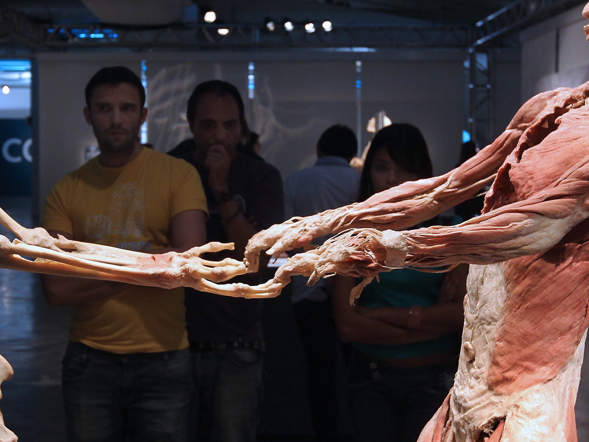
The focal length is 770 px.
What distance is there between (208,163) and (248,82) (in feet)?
31.1

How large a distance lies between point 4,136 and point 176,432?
889 inches

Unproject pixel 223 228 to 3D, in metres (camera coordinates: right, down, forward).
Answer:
(-0.29, 0.03, 3.14)

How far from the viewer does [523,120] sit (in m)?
1.82

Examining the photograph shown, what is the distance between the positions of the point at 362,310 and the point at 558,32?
17.4ft

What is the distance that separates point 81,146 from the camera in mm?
12276

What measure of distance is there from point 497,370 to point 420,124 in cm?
1132

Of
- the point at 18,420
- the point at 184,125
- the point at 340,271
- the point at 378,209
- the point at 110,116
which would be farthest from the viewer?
the point at 184,125

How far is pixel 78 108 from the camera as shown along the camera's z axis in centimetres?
1209

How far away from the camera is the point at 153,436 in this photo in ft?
8.97

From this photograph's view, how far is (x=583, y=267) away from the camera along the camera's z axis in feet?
5.17

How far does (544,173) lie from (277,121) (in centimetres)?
1108

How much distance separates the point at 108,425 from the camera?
2.71 meters

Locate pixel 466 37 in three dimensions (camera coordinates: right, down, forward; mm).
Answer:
(3002, -3211, 13630)

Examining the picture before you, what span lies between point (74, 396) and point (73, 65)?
10115mm

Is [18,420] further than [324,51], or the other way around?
[324,51]

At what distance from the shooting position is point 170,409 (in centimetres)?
274

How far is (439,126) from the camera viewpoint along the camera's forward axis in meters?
12.7

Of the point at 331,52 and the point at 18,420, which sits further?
the point at 331,52

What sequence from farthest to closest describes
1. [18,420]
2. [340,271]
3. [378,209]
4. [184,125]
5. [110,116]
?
[184,125] → [18,420] → [110,116] → [378,209] → [340,271]

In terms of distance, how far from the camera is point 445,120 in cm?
1275

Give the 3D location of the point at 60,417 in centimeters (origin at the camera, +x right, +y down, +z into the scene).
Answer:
(-166, 139, 536)
